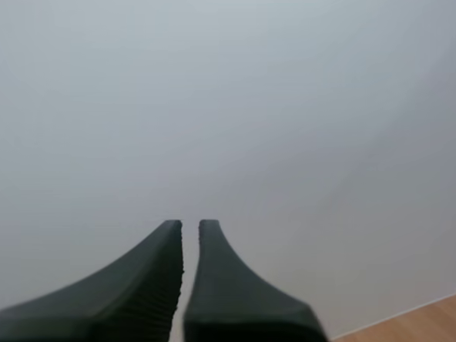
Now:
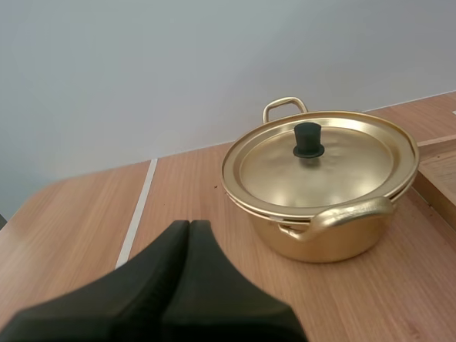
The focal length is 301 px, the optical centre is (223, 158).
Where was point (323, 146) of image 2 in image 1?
out of view
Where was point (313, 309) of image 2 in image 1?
out of view
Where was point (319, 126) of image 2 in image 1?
out of view
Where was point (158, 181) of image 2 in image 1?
out of view
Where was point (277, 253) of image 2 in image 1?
out of view
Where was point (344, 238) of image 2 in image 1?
out of view
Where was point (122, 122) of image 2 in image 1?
out of view
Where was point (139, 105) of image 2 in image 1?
out of view
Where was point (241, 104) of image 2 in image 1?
out of view
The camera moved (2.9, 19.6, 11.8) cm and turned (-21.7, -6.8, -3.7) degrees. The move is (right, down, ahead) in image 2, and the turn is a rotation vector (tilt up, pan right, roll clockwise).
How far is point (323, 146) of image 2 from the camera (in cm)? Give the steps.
Same point in image 1: out of view, so can't triangulate
Estimated depth ≈ 27.3 cm
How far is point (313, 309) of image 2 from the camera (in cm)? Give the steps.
Same point in image 1: out of view, so can't triangulate
Estimated depth ≈ 22.7 cm
